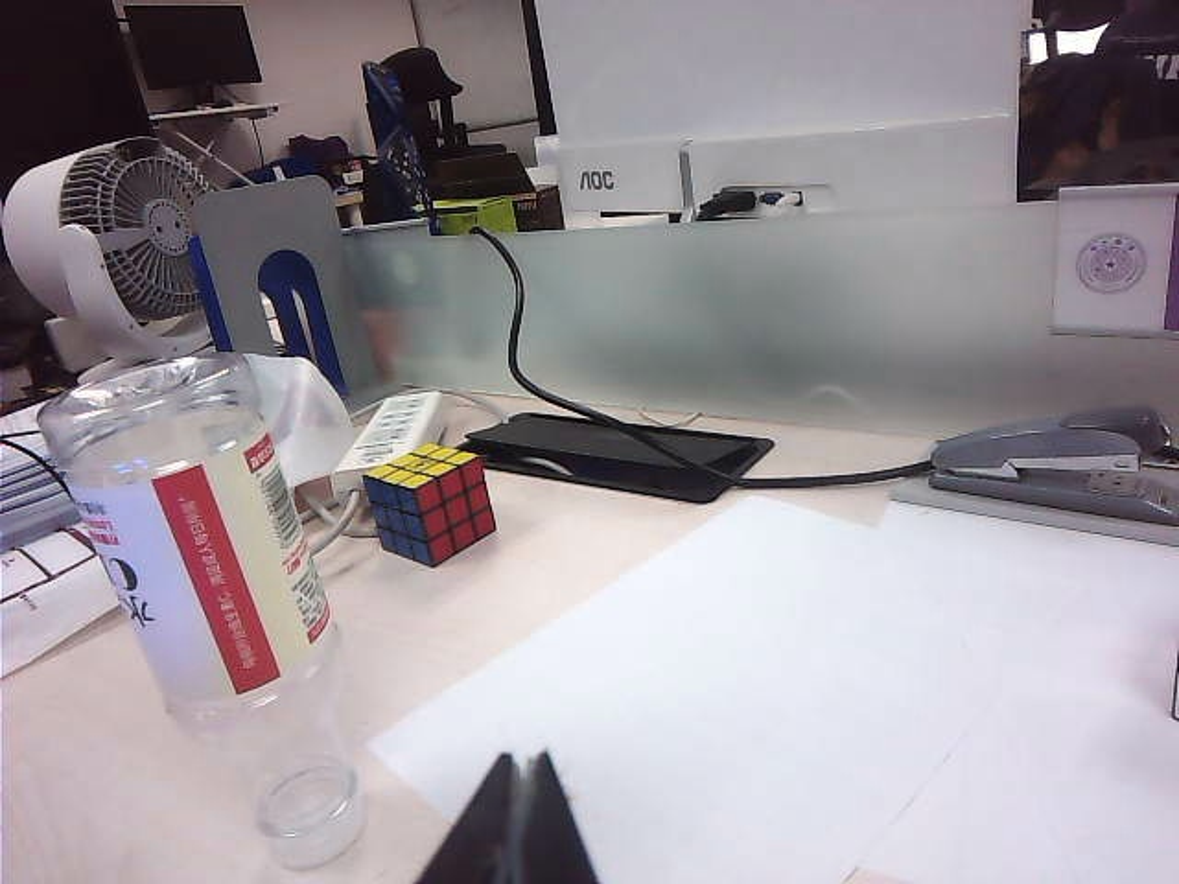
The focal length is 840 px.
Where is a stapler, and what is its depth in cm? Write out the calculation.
Location: (1078, 461)
Opposite edges: (1052, 507), (1064, 416)
Apparent span = sqrt((1064 - 1052)^2 + (507 - 416)^2) = 92 px
Physical span: about 5.4 cm
Distance from the camera = focal length * physical span / apparent span = 840 * 5.4 / 92 = 49.3 cm
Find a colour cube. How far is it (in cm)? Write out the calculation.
Location: (428, 496)
Opposite edges: (374, 520), (486, 490)
Apparent span = sqrt((486 - 374)^2 + (520 - 490)^2) = 116 px
Physical span: about 7.8 cm
Distance from the camera = focal length * physical span / apparent span = 840 * 7.8 / 116 = 56.5 cm
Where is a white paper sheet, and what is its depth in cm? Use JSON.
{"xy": [747, 709], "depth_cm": 38.0}
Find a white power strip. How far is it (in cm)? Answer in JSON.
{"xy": [408, 422], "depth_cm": 70.5}
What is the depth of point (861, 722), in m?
0.362
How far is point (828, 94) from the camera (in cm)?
70.7
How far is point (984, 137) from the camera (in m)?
0.635
